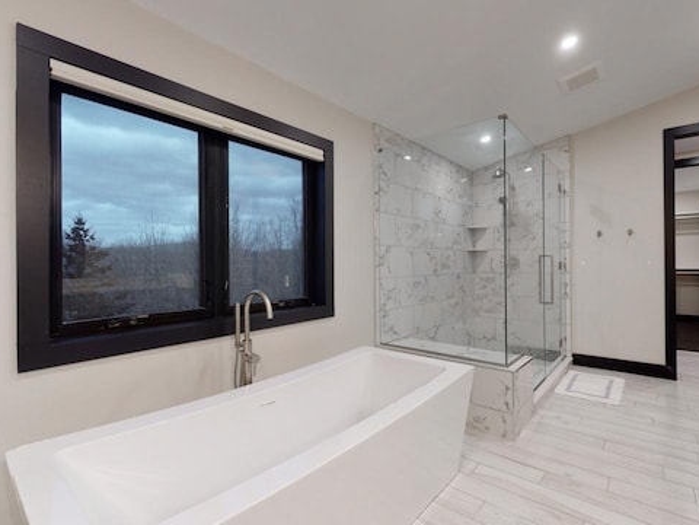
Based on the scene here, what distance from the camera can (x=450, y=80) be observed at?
2.48 meters

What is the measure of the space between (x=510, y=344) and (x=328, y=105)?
2.28 metres

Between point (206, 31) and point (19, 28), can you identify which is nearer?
point (19, 28)

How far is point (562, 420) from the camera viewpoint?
8.03ft

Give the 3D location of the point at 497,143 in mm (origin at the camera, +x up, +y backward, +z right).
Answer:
(1058, -2947, 1337)

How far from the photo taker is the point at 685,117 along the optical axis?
3.00m

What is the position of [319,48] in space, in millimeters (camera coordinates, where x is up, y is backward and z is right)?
(1280, -2121, -157)

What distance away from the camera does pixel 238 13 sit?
1845mm

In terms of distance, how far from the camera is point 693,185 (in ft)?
16.9

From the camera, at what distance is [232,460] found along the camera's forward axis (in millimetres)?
1689

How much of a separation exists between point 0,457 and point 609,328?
4.60 metres

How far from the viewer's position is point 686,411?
7.99ft

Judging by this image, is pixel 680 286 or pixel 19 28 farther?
pixel 680 286

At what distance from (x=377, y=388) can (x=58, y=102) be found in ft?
7.21

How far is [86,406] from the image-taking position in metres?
1.64

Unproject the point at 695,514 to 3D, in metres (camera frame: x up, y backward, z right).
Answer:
(-1.21, -1.46, 1.66)

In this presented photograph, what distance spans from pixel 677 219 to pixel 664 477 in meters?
6.35

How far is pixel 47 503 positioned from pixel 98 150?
1.45 meters

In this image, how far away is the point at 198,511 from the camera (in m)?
0.94

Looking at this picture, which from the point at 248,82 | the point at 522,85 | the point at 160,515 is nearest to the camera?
the point at 160,515

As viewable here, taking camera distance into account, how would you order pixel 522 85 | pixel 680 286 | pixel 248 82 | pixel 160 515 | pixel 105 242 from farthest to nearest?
pixel 680 286 > pixel 522 85 > pixel 248 82 > pixel 105 242 > pixel 160 515

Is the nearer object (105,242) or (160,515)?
(160,515)

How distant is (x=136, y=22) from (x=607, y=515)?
3.23m
